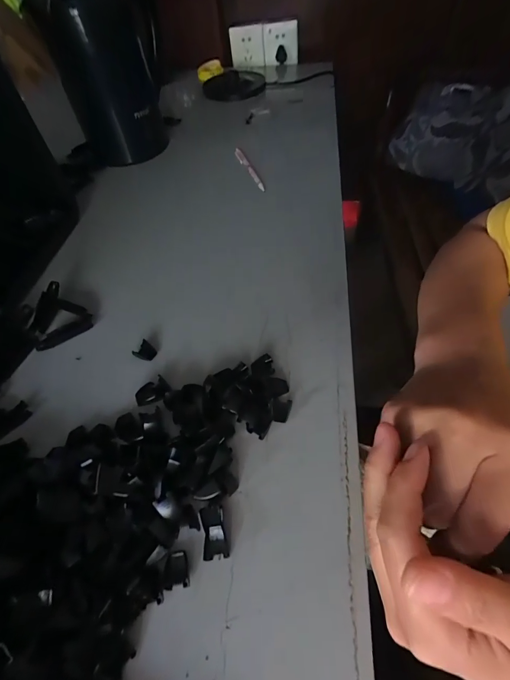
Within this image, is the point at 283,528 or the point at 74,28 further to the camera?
the point at 74,28

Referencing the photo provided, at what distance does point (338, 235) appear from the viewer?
90.4 centimetres

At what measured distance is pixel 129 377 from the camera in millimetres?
359

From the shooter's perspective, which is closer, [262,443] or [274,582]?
[274,582]

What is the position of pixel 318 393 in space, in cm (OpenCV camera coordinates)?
(6.2, 5.2, 33.1)

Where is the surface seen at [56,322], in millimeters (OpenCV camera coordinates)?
(-237, -20, 408)

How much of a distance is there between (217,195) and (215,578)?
0.74 meters

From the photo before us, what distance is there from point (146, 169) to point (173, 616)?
0.70 metres

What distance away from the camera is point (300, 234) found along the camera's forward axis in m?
0.89

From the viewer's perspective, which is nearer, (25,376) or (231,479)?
(231,479)

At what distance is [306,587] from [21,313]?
427mm

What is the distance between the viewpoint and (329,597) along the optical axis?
0.785 ft

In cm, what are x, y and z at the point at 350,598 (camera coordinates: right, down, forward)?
(6.6, 18.0, 23.8)

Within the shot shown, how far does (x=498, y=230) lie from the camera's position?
11.42 inches

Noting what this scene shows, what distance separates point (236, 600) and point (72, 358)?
28.6 centimetres

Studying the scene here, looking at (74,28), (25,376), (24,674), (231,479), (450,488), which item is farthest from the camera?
(74,28)

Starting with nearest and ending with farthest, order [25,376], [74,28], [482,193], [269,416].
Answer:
[269,416], [25,376], [74,28], [482,193]

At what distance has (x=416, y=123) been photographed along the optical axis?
876 millimetres

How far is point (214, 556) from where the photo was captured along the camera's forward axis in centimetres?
25.8

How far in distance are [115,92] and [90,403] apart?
0.57 m

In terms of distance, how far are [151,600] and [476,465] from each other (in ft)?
0.76

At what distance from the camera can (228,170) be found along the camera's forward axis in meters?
0.78

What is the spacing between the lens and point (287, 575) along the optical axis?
24.8 centimetres
